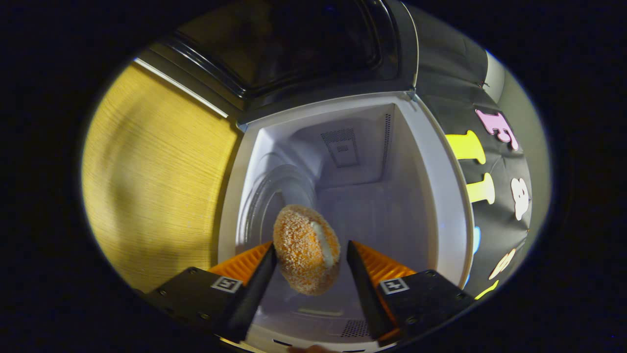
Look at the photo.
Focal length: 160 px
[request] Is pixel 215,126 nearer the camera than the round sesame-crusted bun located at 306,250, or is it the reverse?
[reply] the round sesame-crusted bun located at 306,250
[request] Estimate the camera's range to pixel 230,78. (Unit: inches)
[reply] 4.5 in
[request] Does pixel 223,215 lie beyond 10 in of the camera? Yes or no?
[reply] no
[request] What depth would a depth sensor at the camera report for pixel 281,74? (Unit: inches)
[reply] 4.8 in
